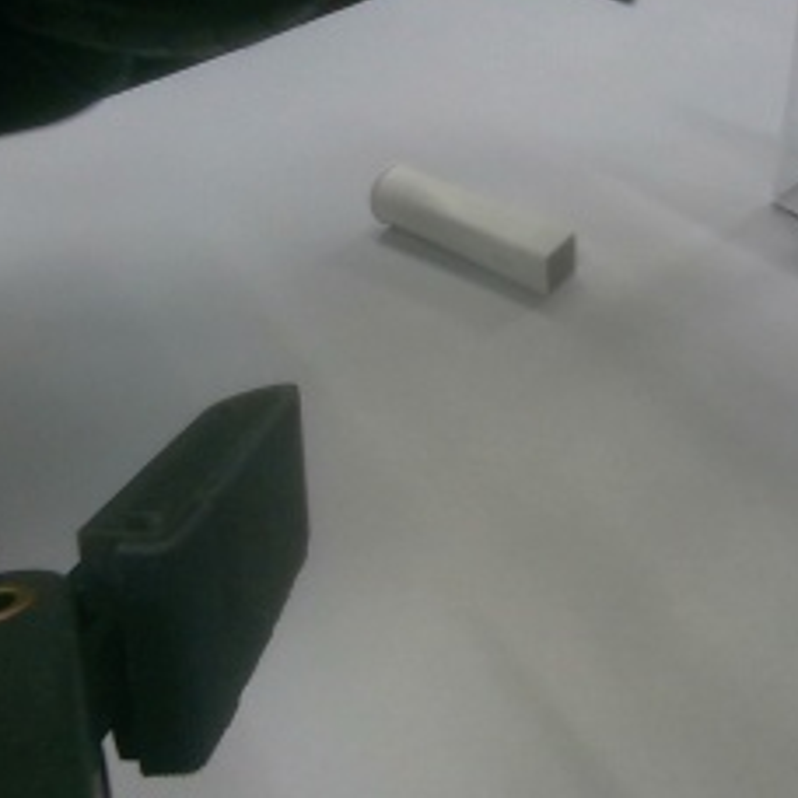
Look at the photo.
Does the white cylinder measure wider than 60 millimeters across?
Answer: No.
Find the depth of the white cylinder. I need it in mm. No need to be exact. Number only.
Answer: 286
